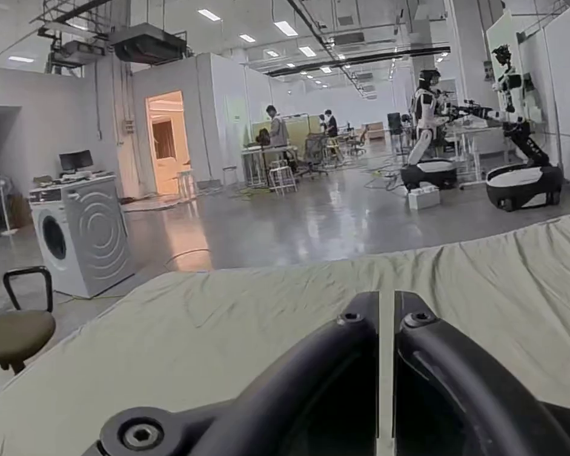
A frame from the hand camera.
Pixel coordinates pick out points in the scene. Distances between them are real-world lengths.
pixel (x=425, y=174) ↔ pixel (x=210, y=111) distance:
5.0 metres
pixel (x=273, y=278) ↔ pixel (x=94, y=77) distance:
7.8 metres
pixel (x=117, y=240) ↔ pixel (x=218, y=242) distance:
1.3 metres
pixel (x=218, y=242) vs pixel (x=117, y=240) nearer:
Pixel (x=117, y=240)
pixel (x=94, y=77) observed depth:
6.8 metres
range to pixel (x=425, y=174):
3.9 metres
